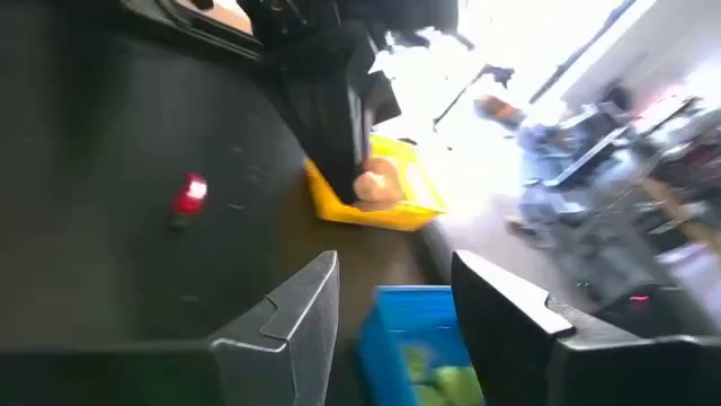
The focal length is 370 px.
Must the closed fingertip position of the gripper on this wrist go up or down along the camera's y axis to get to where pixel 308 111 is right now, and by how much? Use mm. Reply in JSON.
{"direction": "up", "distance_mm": 64}

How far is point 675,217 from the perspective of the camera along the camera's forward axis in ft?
8.431

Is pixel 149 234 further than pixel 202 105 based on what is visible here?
No

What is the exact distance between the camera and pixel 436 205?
0.429 meters

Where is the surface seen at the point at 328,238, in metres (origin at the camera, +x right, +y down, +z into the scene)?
(-0.039, 0.034, 0.366)

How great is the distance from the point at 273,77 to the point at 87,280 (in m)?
0.172

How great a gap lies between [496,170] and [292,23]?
3.729m

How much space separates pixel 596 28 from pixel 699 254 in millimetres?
2609

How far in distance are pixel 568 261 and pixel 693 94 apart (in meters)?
1.566

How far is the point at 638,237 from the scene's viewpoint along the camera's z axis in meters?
2.755

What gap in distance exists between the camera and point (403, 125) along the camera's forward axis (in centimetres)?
63.9

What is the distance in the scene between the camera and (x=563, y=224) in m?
3.410

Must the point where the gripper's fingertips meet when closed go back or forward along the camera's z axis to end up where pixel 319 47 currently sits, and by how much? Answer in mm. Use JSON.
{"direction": "forward", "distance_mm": 64}

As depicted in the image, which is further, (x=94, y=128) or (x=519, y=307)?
(x=94, y=128)

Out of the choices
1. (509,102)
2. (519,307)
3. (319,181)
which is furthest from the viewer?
(509,102)

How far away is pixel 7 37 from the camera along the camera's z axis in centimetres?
30.9

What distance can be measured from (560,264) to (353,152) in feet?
10.746

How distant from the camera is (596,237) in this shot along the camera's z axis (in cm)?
304.9

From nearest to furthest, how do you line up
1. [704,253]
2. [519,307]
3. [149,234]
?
[519,307]
[149,234]
[704,253]

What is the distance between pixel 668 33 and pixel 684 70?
396mm

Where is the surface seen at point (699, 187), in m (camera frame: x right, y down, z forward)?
(2.325, -0.114, 2.549)

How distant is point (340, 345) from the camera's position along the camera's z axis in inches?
11.57

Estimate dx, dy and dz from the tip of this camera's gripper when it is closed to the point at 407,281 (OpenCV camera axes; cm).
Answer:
(3.1, 6.3, 28.0)

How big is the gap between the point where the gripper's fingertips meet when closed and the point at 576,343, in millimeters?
56

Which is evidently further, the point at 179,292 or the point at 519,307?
the point at 179,292

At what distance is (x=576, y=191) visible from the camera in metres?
3.620

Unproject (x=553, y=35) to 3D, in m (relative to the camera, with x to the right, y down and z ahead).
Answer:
(2.063, -1.872, 4.041)
